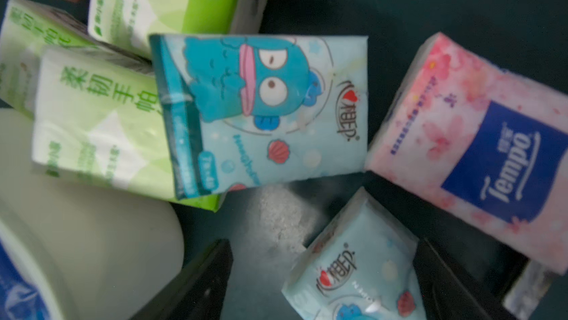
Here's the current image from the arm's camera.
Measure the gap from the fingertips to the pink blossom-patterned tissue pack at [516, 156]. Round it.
The fingertips are 0.08 m from the pink blossom-patterned tissue pack at [516, 156].
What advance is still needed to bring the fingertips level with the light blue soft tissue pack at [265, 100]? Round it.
0.01 m from the fingertips.
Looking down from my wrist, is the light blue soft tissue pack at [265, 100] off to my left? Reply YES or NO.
YES.
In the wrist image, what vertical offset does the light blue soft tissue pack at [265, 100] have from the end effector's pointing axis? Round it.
Jog 0.06 m up.
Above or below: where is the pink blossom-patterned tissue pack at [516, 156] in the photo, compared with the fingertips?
The pink blossom-patterned tissue pack at [516, 156] appears above the fingertips in the photo.
